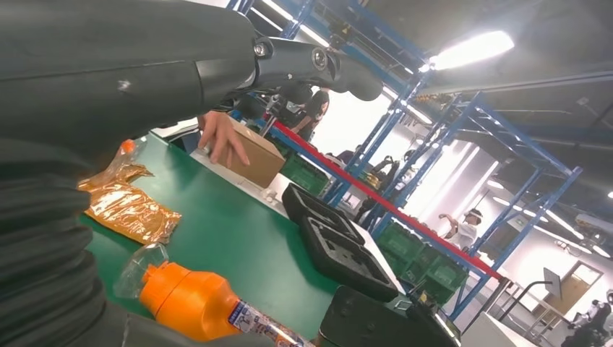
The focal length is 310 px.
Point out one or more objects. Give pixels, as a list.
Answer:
- black case (336, 242)

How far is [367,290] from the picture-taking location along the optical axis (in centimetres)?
73.4
